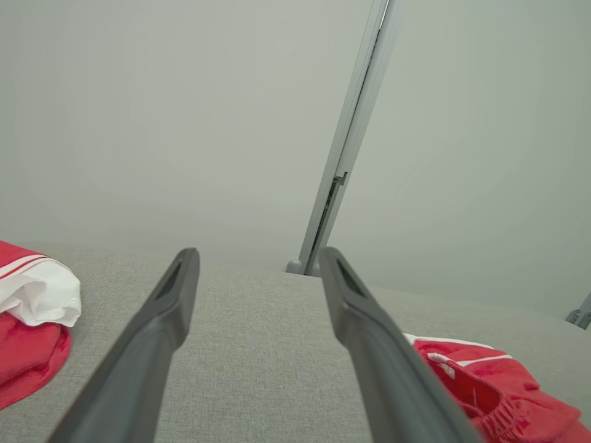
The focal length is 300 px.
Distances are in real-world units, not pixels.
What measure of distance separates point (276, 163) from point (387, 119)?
0.284 m

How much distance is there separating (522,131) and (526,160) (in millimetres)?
79

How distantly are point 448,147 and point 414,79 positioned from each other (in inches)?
7.61

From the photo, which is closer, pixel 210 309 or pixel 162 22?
pixel 210 309

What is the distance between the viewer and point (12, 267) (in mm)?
273

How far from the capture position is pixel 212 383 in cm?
24.2

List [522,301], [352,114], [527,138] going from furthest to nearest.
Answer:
[522,301], [527,138], [352,114]

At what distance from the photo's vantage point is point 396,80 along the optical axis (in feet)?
2.376

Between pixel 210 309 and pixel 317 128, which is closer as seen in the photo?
pixel 210 309

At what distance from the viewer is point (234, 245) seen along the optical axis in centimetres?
79.9

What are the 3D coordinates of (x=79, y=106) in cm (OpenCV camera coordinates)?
(-47.2, -25.4, 62.0)

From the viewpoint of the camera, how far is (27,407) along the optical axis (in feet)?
0.598

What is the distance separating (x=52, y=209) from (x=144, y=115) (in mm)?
333

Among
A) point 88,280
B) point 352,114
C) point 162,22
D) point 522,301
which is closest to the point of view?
point 88,280

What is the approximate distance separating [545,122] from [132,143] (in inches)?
40.30

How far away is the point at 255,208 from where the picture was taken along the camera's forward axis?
77.3cm

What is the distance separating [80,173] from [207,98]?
34.8 cm

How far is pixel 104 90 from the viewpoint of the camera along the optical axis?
2.033 feet

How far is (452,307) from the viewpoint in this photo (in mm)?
523

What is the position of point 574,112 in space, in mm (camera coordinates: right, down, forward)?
(717, -280, 827)

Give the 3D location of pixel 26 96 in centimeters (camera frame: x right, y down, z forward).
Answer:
(-57.7, -27.1, 59.3)

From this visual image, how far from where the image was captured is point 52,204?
67.9 cm

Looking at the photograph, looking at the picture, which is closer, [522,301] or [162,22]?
[162,22]
